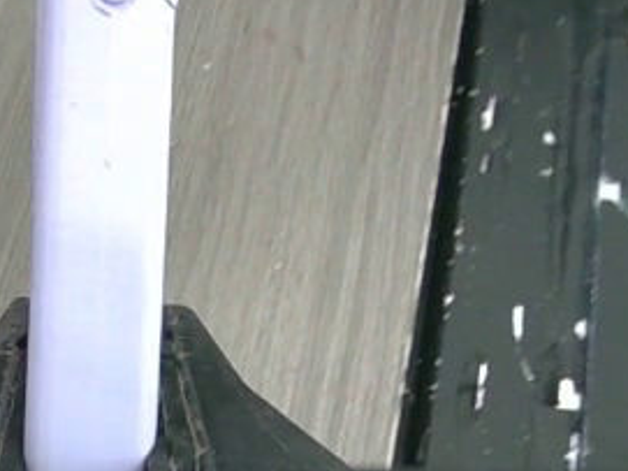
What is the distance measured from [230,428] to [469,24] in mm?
416

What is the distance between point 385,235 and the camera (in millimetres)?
425

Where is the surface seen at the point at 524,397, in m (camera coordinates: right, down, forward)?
(0.079, 0.063, 0.416)

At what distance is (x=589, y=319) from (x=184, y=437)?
1.199ft

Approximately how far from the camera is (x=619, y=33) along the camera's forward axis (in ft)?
1.635

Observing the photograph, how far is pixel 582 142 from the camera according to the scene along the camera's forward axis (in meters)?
0.471

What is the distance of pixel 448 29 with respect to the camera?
47.5 cm

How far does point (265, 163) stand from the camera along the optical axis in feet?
1.377

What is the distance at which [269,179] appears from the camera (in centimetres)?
41.7

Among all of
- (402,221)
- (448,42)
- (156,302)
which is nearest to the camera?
(156,302)

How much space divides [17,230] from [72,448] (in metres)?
0.305

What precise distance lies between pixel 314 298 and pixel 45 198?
321 millimetres

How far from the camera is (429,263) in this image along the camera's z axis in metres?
0.434

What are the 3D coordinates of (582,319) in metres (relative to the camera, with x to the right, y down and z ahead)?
(0.106, 0.034, 0.437)

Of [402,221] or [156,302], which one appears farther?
[402,221]

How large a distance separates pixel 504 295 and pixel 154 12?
35.9 centimetres

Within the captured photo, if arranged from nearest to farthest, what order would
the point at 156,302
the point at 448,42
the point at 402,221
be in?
the point at 156,302
the point at 402,221
the point at 448,42

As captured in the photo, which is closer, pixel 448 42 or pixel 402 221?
pixel 402 221

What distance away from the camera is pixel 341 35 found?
455 mm

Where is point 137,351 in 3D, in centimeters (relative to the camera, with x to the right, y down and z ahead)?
(-1.6, 1.0, 8.7)

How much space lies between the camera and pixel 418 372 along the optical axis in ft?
1.361

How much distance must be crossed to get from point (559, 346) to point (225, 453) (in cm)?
35.7
